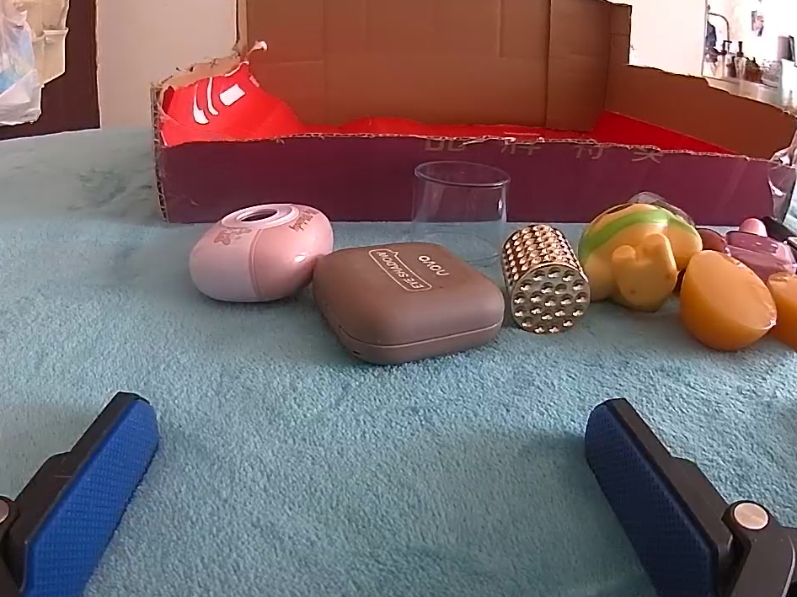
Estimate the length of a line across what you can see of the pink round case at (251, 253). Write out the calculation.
Actual size ≈ 4.5 cm
Endpoints: (191, 253), (329, 253)
Size in the image = 329 - 191 = 138 px
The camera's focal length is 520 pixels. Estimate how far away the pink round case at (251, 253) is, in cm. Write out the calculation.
Distance from the camera = focal length × actual size / size in the image = 520 × 4.5 / 138 = 17.0 cm
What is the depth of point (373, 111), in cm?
46.4
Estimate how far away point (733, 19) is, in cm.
116.0
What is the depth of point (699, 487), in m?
0.07
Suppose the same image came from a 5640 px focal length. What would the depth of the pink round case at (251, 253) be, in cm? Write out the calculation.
Distance from the camera = focal length × actual size / size in the image = 5640 × 4.5 / 138 = 183.9 cm
